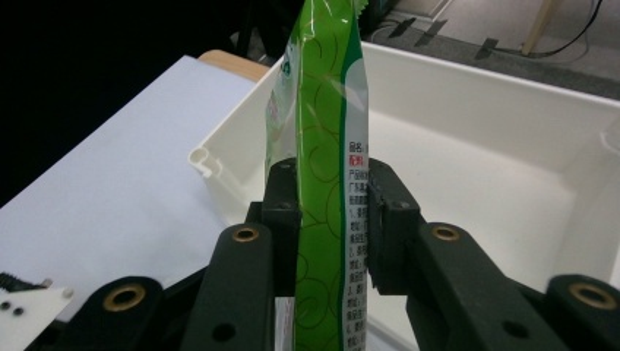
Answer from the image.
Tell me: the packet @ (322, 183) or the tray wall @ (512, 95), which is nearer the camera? the packet
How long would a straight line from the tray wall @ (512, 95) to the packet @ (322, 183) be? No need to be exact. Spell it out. ten inches
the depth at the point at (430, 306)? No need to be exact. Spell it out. three inches
